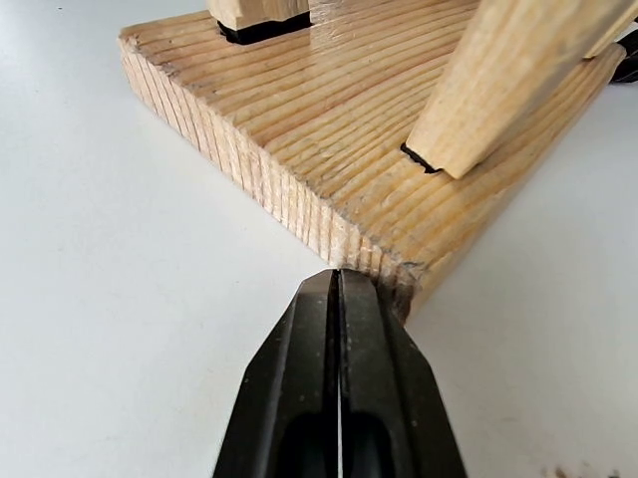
- I need to know: is the spot at pixel column 363, row 242 over 10 centimeters from the camera?
[A] Yes [B] No
- B
- Which one is less deep in the scene, the spot at pixel column 348, row 362 or the spot at pixel column 224, row 186?
[A] the spot at pixel column 224, row 186 [B] the spot at pixel column 348, row 362
- B
- Camera-to-spot at pixel column 130, row 358 range?
[A] 4 centimeters [B] 9 centimeters [C] 2 centimeters
- B
- Can you tell if the spot at pixel column 470, row 263 is closer to the camera than the spot at pixel column 109, row 447?
[A] No [B] Yes
- A
- Quick one: depth of the spot at pixel column 57, row 181?
[A] 24 centimeters [B] 12 centimeters
- B
- How far is the spot at pixel column 348, row 362 located from the spot at pixel column 130, row 358?
[A] 14 centimeters [B] 7 centimeters [C] 4 centimeters
- B
- Measure the spot at pixel column 224, row 186 to the spot at pixel column 363, row 242, straight line.
[A] 11 centimeters [B] 7 centimeters
- B
